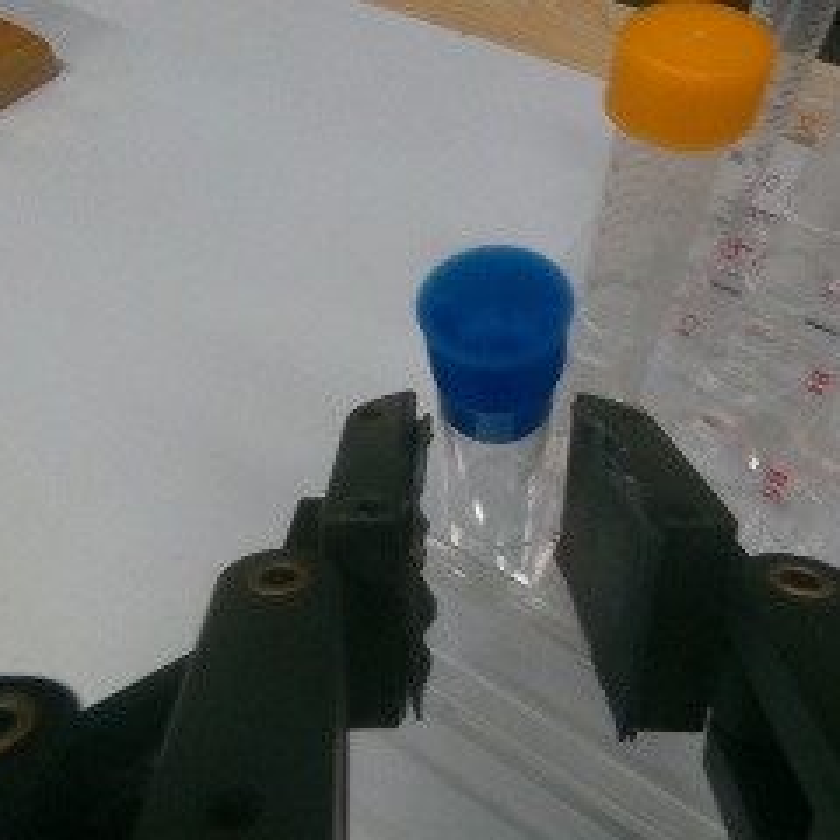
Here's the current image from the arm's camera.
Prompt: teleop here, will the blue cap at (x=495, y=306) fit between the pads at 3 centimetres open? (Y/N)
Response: Y

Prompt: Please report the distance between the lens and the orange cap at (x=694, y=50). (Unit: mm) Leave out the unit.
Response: 99

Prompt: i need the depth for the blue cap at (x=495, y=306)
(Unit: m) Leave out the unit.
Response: 0.069

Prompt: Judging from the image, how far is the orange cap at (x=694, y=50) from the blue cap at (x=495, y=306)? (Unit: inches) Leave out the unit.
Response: 2.2

